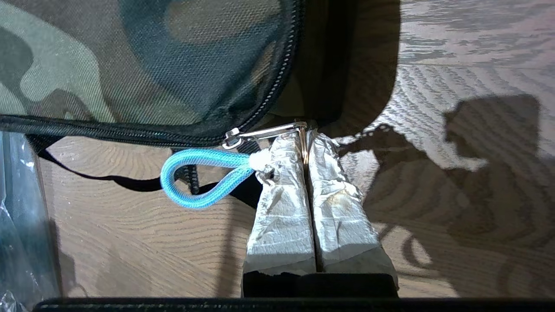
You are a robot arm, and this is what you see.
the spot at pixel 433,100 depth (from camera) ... 22.7cm
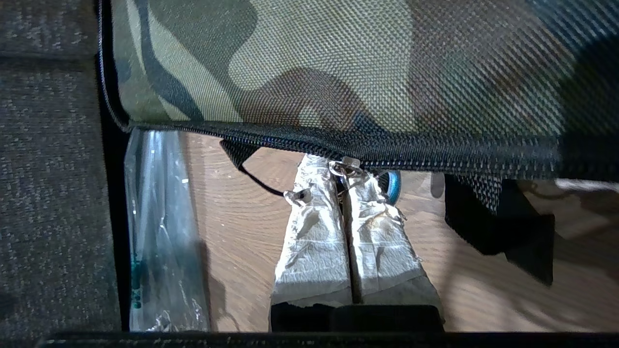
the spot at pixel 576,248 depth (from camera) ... 21.0cm
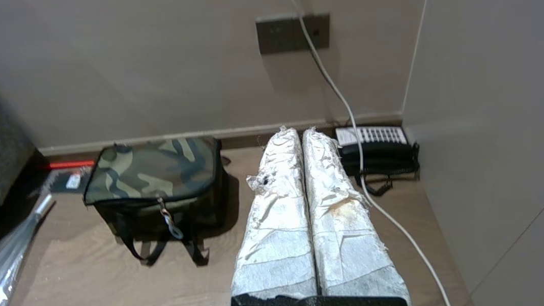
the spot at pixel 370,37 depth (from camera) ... 82.4cm
